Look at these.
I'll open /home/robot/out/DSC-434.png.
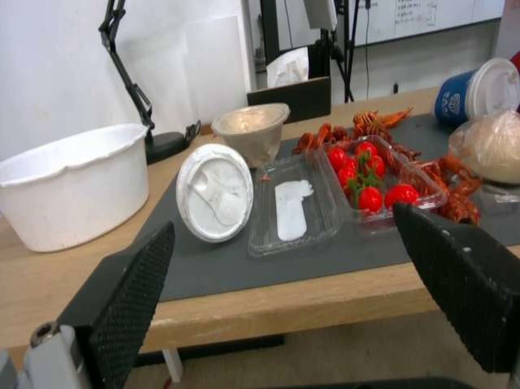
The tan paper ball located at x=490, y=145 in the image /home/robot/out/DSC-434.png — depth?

The tan paper ball located at x=490, y=145 in the image /home/robot/out/DSC-434.png sits 30.2 cm from the camera.

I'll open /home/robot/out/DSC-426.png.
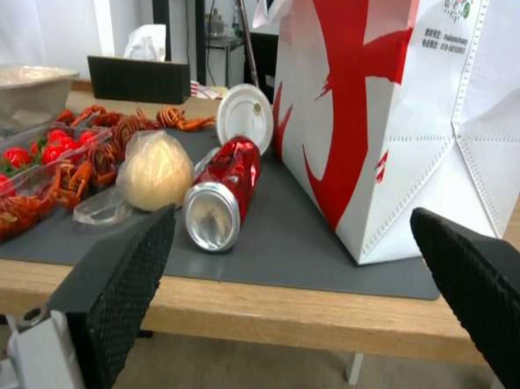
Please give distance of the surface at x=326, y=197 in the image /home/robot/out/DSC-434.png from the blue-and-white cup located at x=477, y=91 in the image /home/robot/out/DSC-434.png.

The distance separating the surface at x=326, y=197 in the image /home/robot/out/DSC-434.png and the blue-and-white cup located at x=477, y=91 in the image /home/robot/out/DSC-434.png is roughly 30.6 cm.

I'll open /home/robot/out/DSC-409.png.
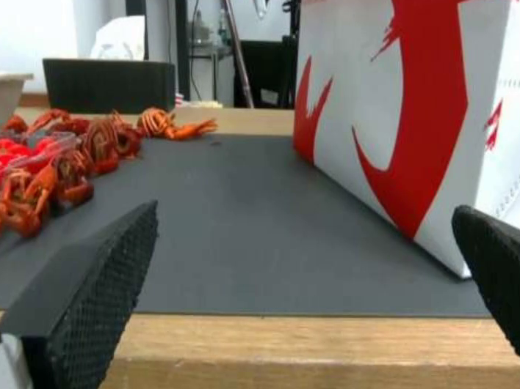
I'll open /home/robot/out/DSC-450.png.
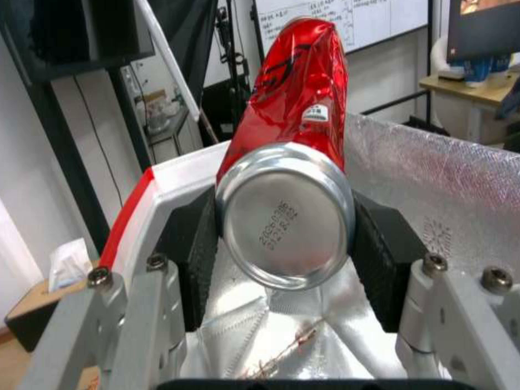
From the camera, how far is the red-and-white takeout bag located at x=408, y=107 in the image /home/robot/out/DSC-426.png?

The red-and-white takeout bag located at x=408, y=107 in the image /home/robot/out/DSC-426.png appears at a camera distance of 23.3 cm.

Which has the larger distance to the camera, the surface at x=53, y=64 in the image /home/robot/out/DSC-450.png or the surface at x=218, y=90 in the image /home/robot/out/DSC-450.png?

Measured from the camera, the farther of the surface at x=53, y=64 in the image /home/robot/out/DSC-450.png and the surface at x=218, y=90 in the image /home/robot/out/DSC-450.png is the surface at x=218, y=90 in the image /home/robot/out/DSC-450.png.

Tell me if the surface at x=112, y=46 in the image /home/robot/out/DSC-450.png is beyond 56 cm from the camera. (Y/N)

Y

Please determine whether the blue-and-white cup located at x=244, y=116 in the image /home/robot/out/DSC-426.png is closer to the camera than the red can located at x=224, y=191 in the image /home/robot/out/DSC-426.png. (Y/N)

N

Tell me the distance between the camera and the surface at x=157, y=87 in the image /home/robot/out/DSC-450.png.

From the lens, the surface at x=157, y=87 in the image /home/robot/out/DSC-450.png is about 234.3 cm away.

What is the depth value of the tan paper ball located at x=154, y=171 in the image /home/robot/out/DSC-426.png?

The distance from the camera to the tan paper ball located at x=154, y=171 in the image /home/robot/out/DSC-426.png is 32.2 cm.

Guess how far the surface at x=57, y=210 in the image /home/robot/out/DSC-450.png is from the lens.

The surface at x=57, y=210 in the image /home/robot/out/DSC-450.png has a depth from the camera of 76.4 cm.

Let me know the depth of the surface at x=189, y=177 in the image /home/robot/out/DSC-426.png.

The surface at x=189, y=177 in the image /home/robot/out/DSC-426.png has a depth from the camera of 34.8 cm.

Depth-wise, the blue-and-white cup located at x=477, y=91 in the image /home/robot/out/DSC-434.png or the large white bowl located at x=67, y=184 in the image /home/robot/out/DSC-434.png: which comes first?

Comparing how far the blue-and-white cup located at x=477, y=91 in the image /home/robot/out/DSC-434.png and the large white bowl located at x=67, y=184 in the image /home/robot/out/DSC-434.png are from the camera, the nearer is the large white bowl.

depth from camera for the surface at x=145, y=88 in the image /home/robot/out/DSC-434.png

Looking through the camera, the surface at x=145, y=88 in the image /home/robot/out/DSC-434.png is about 80.6 cm away.

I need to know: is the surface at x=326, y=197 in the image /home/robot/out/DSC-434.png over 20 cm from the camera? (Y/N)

Y

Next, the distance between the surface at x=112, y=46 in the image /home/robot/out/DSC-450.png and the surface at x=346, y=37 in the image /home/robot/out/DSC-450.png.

Straight-line distance, the surface at x=112, y=46 in the image /home/robot/out/DSC-450.png to the surface at x=346, y=37 in the image /home/robot/out/DSC-450.png: 200.1 cm.

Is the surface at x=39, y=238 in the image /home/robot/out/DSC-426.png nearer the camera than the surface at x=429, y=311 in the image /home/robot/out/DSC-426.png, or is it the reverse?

Out of the surface at x=39, y=238 in the image /home/robot/out/DSC-426.png and the surface at x=429, y=311 in the image /home/robot/out/DSC-426.png, closest to the camera is the surface at x=429, y=311 in the image /home/robot/out/DSC-426.png.

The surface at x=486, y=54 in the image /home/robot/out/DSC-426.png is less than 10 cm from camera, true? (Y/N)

N

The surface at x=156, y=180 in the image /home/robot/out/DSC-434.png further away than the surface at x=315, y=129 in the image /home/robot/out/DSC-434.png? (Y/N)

N

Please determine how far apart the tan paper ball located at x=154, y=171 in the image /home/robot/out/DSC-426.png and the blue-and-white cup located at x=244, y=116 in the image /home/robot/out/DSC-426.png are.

The direct distance between the tan paper ball located at x=154, y=171 in the image /home/robot/out/DSC-426.png and the blue-and-white cup located at x=244, y=116 in the image /home/robot/out/DSC-426.png works out to 17.1 cm.

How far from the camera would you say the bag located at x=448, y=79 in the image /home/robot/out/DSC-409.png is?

The z-distance from the camera to the bag located at x=448, y=79 in the image /home/robot/out/DSC-409.png is 22.6 cm.

